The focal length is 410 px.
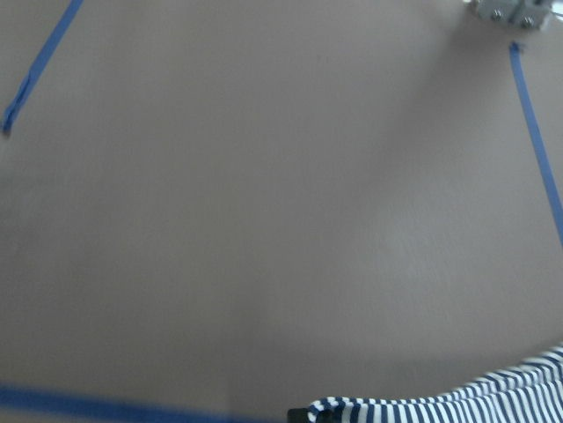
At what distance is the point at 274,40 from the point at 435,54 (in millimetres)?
151

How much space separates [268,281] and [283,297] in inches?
0.52

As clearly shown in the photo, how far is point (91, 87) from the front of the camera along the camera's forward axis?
11.97 inches

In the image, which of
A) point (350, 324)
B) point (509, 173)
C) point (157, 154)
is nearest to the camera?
point (350, 324)

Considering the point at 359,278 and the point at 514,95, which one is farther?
the point at 514,95

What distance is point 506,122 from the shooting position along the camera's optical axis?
346 mm

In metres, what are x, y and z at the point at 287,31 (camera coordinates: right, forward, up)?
(0.005, 0.366, 0.163)

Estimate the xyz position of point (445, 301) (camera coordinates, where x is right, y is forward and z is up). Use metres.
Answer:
(0.101, 0.252, -0.054)

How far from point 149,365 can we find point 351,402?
0.353ft

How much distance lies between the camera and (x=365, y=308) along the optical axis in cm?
24.4

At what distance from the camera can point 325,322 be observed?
23.7 centimetres

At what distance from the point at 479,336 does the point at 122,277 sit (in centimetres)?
21.4

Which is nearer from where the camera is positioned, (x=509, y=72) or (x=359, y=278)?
(x=359, y=278)

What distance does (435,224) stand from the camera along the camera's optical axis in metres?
0.283

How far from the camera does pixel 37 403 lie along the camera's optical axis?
7.87 inches

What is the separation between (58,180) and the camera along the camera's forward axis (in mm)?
263

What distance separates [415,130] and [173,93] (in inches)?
7.54

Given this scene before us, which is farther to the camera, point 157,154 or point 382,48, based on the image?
point 382,48

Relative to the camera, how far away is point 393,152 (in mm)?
313

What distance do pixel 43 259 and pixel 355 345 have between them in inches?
7.32

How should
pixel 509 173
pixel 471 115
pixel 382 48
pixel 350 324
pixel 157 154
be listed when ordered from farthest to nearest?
pixel 382 48 > pixel 471 115 > pixel 509 173 > pixel 157 154 > pixel 350 324

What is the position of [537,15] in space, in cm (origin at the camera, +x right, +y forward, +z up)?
(25.0, 39.7, 19.4)

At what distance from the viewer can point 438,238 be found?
0.908 feet
